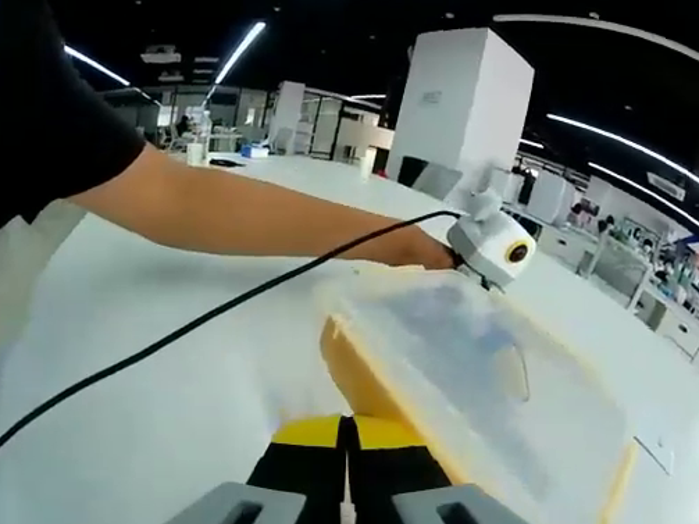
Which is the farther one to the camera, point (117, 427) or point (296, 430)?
point (117, 427)

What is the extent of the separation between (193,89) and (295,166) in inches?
236.93

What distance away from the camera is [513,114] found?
2715mm

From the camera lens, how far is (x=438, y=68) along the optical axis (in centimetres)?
267.1

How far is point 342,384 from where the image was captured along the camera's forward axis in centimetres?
13.2

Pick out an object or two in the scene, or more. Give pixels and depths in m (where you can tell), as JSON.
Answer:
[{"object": "white tabletop", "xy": [124, 409], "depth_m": 0.131}, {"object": "storage box", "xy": [499, 395]}]

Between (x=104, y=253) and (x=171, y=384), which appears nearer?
(x=171, y=384)

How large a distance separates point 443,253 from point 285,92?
645.6 cm

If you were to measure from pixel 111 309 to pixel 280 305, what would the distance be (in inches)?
6.87

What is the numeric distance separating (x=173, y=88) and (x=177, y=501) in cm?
735.4

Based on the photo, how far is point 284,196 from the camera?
26.4 centimetres

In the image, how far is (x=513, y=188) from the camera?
2.34 metres

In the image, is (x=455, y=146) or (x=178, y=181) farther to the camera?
(x=455, y=146)

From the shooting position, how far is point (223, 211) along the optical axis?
23.9cm

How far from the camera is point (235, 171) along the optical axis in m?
0.92

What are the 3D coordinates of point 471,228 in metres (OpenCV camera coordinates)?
(0.117, -0.034, 0.265)

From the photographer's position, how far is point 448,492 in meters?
0.05

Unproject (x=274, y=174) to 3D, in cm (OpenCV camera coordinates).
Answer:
(-26.1, -31.1, 97.7)
